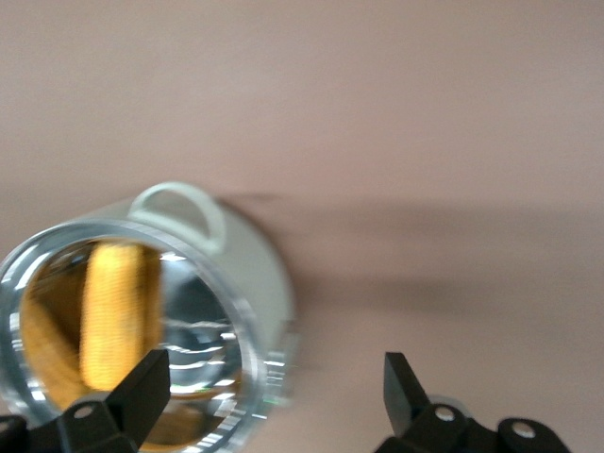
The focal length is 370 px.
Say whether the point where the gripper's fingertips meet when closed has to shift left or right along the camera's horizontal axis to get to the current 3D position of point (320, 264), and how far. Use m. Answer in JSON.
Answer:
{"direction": "right", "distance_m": 0.028}

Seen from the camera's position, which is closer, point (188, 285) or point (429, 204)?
point (429, 204)

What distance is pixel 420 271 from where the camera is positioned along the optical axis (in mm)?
385

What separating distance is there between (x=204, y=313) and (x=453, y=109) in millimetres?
332

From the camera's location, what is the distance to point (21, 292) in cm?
30.9

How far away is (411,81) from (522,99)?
4.11 inches

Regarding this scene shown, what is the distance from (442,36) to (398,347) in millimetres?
320

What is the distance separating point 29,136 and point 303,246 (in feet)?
1.065

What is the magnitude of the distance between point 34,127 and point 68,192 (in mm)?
77

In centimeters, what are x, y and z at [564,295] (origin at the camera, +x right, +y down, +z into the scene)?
(27.0, 7.0, 37.5)

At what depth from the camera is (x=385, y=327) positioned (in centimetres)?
40.4

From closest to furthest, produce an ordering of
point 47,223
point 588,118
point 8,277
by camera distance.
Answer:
1. point 8,277
2. point 588,118
3. point 47,223

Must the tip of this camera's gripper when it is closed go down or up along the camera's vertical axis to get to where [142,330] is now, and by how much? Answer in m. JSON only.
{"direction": "down", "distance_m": 0.038}

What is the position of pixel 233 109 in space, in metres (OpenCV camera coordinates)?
(-0.072, -0.120, 0.368)

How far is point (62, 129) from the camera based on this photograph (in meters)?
0.392

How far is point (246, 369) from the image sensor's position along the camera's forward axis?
11.26 inches

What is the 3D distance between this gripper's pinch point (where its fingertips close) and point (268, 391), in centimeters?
14.8

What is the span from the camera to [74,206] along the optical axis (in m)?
0.411

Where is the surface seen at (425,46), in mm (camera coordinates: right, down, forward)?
(112, -169, 337)

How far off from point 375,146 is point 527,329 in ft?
0.835

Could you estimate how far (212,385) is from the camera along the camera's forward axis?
394 millimetres

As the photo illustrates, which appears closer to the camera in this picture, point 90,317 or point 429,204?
point 90,317

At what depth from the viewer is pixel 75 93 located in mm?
382

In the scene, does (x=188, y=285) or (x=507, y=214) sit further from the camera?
(x=188, y=285)

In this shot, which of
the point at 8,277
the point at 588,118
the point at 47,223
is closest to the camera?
the point at 8,277

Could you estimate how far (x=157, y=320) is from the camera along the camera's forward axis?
1.221 ft

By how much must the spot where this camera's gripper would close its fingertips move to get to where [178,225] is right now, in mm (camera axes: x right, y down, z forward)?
(-91, -62, 133)
